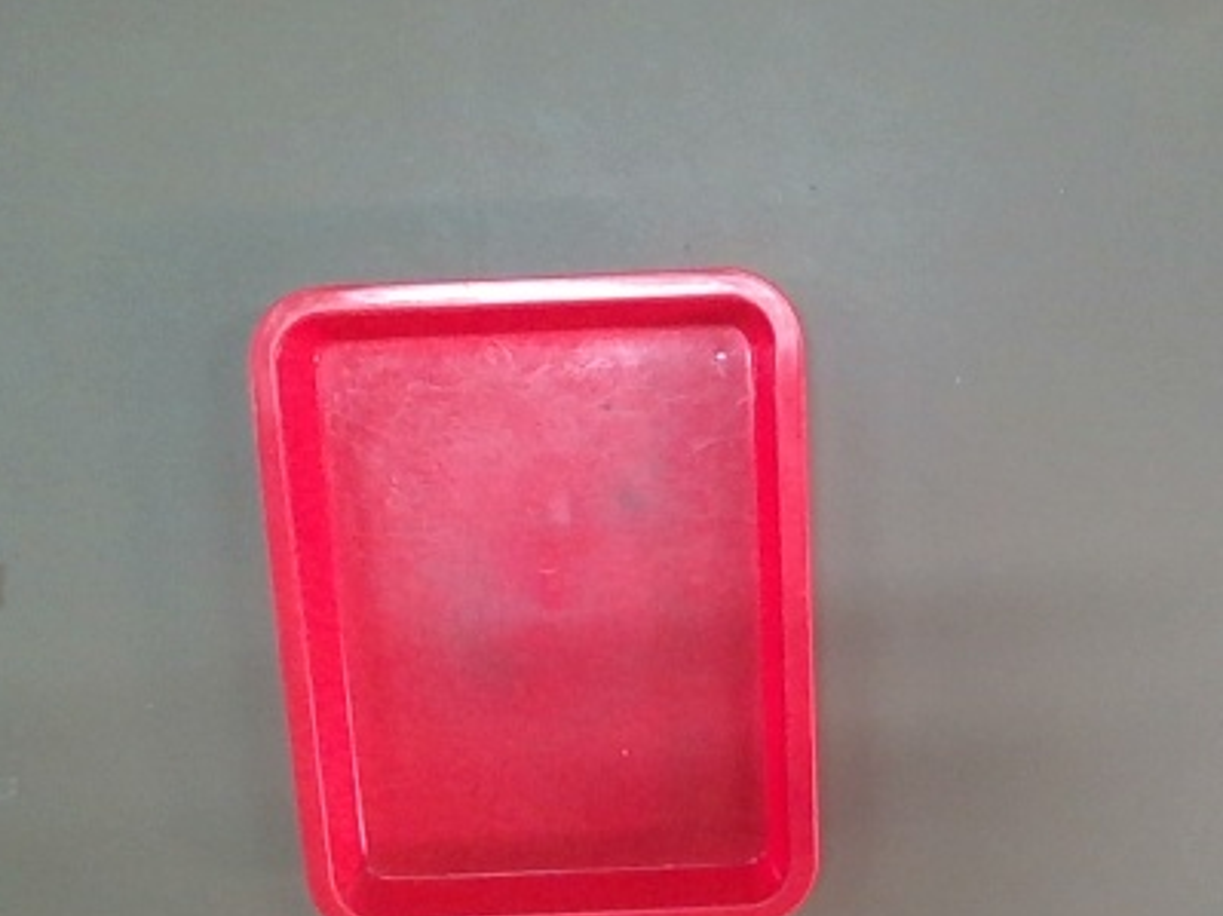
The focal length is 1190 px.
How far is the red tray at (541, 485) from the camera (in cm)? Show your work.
True size ≈ 26.5 cm
Edges: (277, 618), (810, 596)
Size in the image = √((810 - 277)² + (618 - 596)²) = 533 px
Depth = focal length × true size / size in the image = 1190 × 26.5 / 533 = 59.2 cm
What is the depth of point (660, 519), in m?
0.61
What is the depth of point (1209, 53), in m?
0.57
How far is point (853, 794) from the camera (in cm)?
63.9
